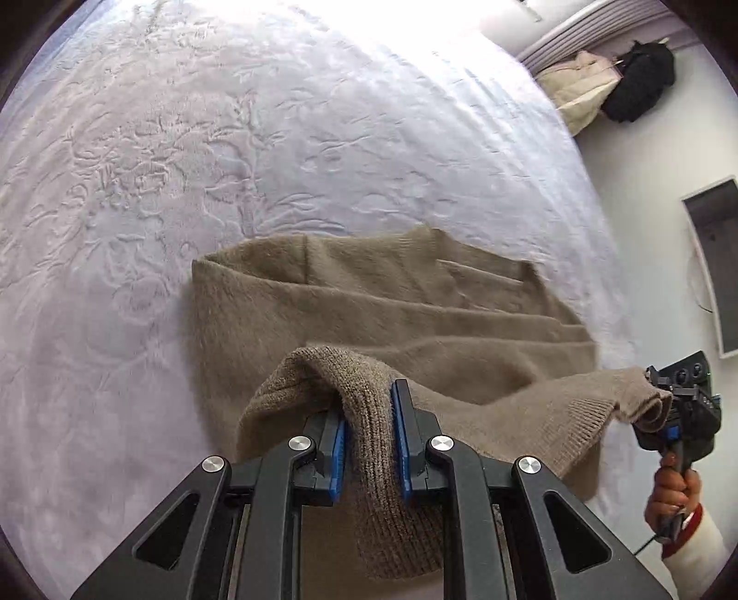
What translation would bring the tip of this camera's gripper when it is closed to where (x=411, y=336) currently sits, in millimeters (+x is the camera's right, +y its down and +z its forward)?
(26, -20, 59)

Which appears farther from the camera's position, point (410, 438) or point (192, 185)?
point (192, 185)

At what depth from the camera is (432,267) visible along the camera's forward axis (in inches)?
8.49

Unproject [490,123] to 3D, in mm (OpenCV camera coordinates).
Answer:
(196, -313, 364)

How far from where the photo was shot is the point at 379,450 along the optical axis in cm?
8.2

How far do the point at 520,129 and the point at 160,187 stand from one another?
601mm

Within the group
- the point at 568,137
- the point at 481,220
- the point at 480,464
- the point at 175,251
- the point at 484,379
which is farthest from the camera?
the point at 568,137

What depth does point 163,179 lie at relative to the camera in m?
0.15

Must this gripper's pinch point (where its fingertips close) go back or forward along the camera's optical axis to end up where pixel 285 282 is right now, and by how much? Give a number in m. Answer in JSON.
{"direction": "forward", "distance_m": 0.039}

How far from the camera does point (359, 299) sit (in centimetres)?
18.2

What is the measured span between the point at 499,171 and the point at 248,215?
1.073 ft

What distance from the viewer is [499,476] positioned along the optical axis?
0.06 metres

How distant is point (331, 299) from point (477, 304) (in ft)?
0.41

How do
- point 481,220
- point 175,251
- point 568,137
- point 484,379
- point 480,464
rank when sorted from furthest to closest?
point 568,137, point 481,220, point 484,379, point 175,251, point 480,464

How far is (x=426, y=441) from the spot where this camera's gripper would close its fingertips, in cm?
5.3

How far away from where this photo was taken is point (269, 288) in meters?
0.16

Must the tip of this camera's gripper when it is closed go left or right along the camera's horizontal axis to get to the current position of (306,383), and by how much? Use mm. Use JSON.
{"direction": "left", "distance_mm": 25}

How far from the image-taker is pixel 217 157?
6.69 inches

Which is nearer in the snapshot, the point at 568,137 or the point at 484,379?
the point at 484,379

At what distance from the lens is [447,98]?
32.9 cm

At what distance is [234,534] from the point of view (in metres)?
0.05

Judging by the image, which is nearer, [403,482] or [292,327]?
[403,482]

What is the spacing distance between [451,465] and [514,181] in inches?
15.67

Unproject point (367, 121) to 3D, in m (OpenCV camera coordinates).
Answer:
(-0.004, -0.198, 0.244)

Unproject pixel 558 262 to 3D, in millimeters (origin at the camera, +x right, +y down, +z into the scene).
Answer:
(271, -74, 345)

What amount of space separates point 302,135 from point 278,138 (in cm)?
2.3

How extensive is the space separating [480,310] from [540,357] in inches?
3.12
